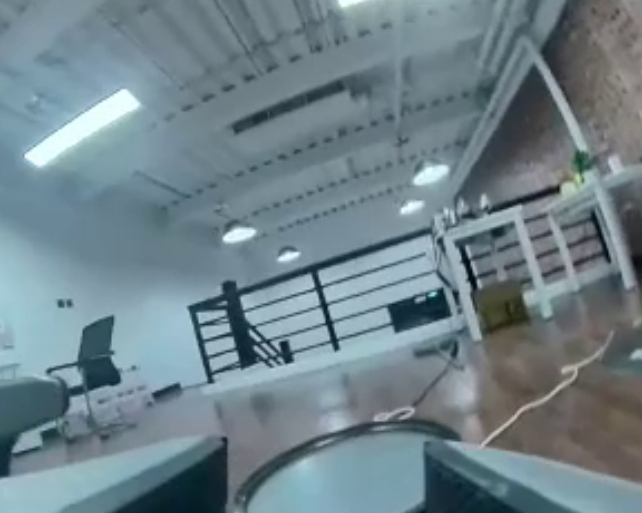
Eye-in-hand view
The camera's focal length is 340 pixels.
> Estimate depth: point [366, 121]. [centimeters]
approximately 478.8 cm
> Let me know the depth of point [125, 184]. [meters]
approximately 4.262 m
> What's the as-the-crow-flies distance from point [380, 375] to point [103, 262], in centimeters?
approximately 379.3 cm
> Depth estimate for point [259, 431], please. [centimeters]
approximately 150.3 cm
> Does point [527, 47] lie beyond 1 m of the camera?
yes
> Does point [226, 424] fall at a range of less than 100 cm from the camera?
no
